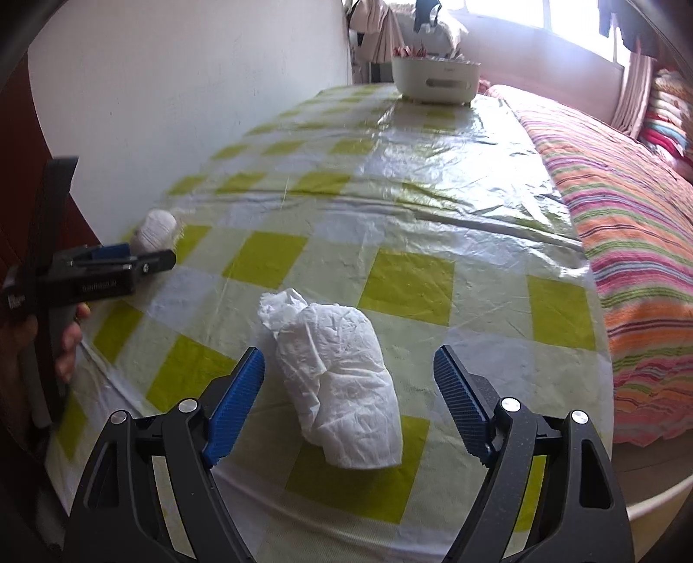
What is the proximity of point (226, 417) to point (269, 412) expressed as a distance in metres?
0.056

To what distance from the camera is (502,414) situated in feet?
0.218

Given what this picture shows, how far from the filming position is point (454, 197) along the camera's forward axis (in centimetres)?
23.0

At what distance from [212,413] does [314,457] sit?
0.062m

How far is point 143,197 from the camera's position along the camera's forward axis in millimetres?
448

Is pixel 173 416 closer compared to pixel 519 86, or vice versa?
pixel 173 416

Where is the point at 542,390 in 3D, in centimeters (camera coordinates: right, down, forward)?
(10.8, 5.9, 11.1)

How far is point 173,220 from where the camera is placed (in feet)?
0.706

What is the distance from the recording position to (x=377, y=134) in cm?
36.1

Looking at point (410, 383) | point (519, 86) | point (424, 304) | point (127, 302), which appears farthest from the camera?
point (519, 86)

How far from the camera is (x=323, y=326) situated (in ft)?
0.373

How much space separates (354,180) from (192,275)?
0.185 meters

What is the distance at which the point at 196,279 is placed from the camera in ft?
0.641

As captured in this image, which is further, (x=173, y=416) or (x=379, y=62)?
(x=379, y=62)

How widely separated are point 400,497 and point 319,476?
39 mm

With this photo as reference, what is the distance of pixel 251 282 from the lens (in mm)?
186

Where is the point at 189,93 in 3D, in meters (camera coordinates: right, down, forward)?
(-0.401, -0.481, 0.450)

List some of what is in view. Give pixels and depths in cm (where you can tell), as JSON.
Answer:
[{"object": "crumpled white tissue wad", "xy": [342, 377], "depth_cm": 10.4}, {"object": "striped blanket", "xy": [628, 238]}, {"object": "cloth ball", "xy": [156, 230], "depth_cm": 19.5}]
